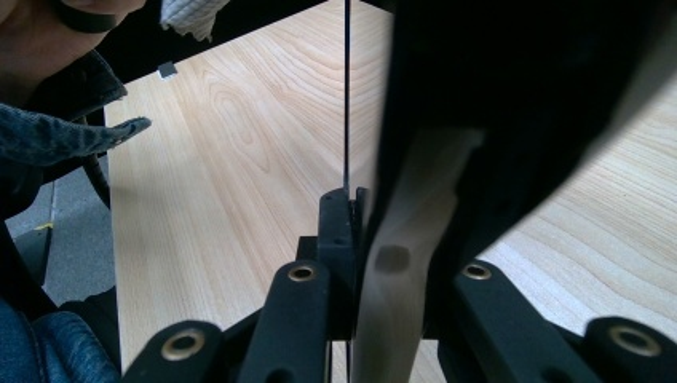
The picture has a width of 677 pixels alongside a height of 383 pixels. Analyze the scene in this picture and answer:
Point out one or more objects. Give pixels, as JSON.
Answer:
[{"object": "black bag", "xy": [511, 96]}]

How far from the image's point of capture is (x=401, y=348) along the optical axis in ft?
0.249

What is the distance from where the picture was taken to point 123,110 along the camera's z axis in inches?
15.90

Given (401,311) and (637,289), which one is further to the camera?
(637,289)

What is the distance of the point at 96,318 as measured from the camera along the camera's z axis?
26.9 cm

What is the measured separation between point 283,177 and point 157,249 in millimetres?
101

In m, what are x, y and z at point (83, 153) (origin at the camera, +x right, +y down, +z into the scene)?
(-0.146, -0.022, 0.199)

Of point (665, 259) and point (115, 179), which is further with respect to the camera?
point (115, 179)

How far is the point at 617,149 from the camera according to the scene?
219 millimetres

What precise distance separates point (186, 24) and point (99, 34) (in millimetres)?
85

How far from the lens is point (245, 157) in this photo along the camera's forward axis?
11.53 inches

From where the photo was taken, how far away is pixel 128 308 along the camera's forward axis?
0.209 metres

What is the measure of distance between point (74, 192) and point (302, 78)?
161.3 centimetres

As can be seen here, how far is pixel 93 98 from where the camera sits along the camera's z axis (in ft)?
0.678

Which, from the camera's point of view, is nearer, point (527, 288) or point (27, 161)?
point (527, 288)

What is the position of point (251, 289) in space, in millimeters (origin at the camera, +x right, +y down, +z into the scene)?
(-50, 57, 202)

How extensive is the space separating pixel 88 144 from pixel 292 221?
0.126 m

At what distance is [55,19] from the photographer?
0.541 feet
